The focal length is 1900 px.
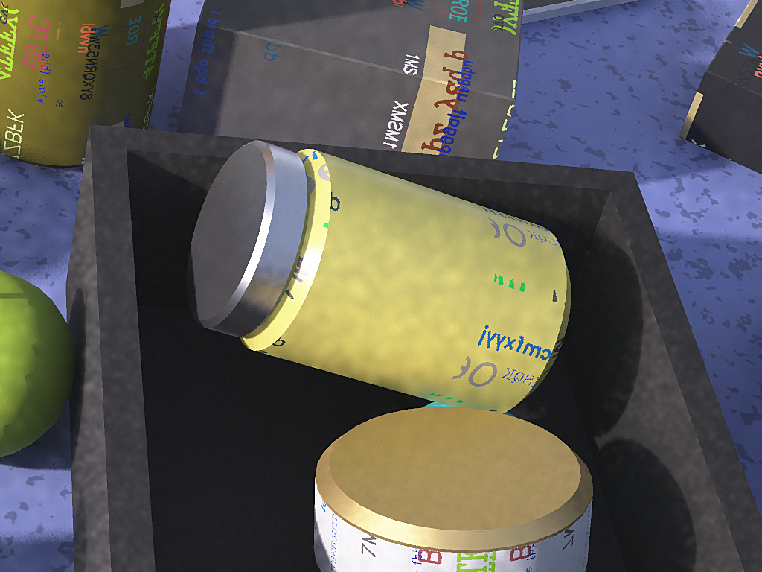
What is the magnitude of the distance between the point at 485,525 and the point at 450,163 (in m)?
0.174

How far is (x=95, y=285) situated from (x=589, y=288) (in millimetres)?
198

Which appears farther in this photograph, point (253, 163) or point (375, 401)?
point (375, 401)

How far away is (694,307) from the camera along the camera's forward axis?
0.773 meters

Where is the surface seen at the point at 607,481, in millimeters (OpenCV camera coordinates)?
(80, 69, 675)

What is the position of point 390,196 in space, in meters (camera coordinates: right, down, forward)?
(0.003, -0.029, 0.608)

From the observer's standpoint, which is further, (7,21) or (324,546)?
(7,21)

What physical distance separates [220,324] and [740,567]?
0.577 ft

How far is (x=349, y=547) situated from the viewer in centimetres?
56.0

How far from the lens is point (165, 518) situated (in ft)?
2.053

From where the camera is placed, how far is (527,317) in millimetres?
619

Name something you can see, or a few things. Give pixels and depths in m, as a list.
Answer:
- box [357, 73]: 0.746 m

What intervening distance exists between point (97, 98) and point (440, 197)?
0.551 ft

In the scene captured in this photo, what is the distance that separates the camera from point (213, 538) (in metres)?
0.624

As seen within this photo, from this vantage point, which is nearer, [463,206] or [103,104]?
[463,206]

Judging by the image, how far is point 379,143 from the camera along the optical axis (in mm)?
767

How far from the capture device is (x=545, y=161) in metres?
0.825

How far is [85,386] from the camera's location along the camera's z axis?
60.8cm
